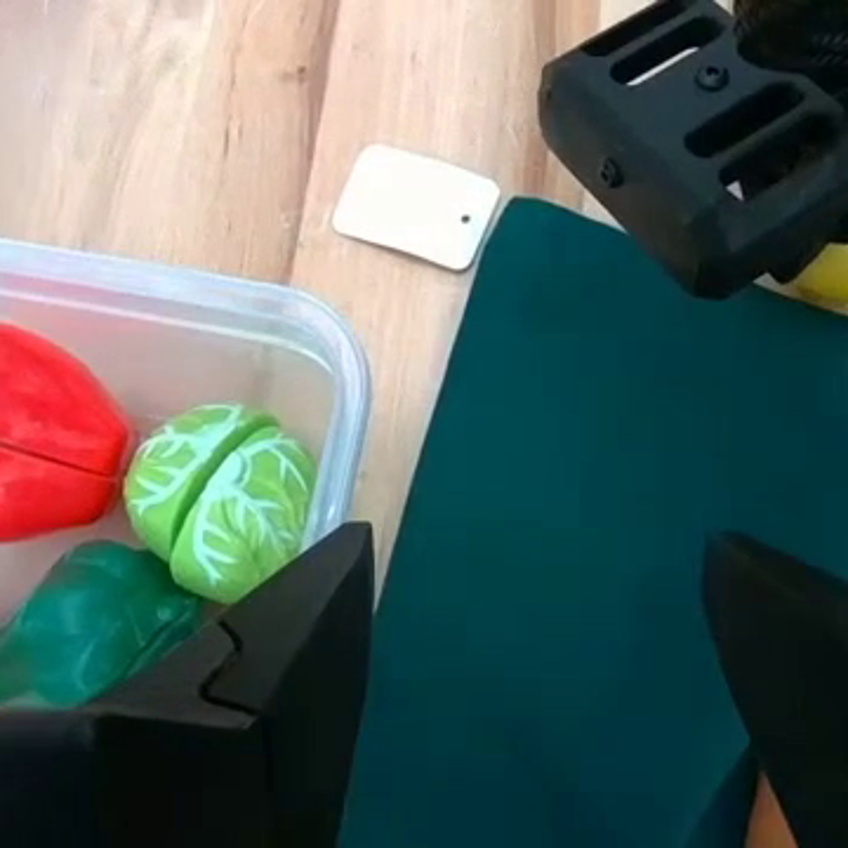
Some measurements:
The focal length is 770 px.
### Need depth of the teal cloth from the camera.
Roughly 23.2 centimeters.

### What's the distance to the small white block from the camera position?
The camera is 25.7 centimeters from the small white block.

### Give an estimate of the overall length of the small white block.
Roughly 5.0 centimeters.

